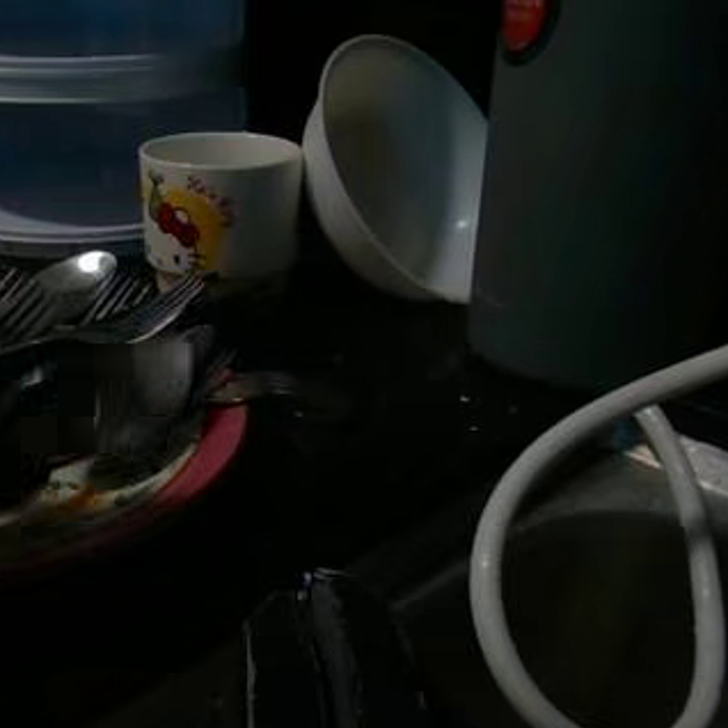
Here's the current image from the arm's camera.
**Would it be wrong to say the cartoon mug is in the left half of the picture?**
No.

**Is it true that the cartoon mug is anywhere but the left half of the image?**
No.

